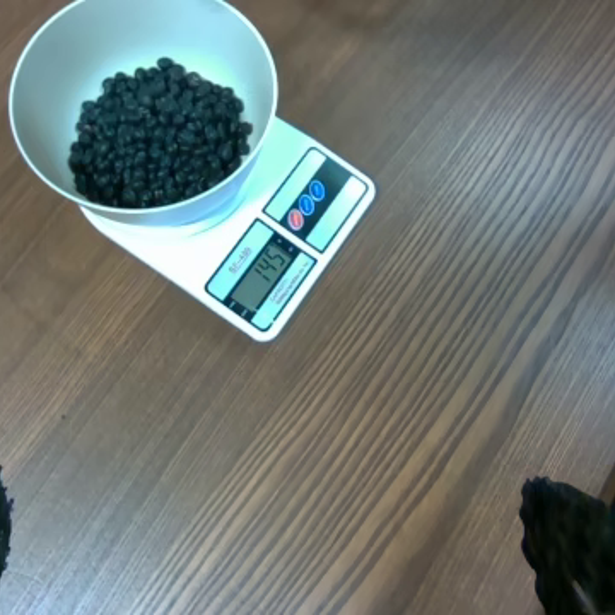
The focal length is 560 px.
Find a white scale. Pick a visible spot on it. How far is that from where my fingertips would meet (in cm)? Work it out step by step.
Where the fingertips would meet: at (274, 504), depth ~ 9.5 cm
White scale: at (248, 257), depth ~ 40.4 cm
Ahead = object depth - fingertip depth = 40.4 - 9.5 = 30.9 cm
Right of the fingertips ~ -2.2 cm
Down from the fingertips ~ -7.1 cm
Distance = sqrt(ahead**2 + right**2 + down**2) = sqrt(30.9**2 + (-2.2)**2 + (-7.1)**2) = 31.8 cm
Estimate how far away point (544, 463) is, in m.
0.39
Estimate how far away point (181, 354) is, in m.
0.41
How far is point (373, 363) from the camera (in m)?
0.41
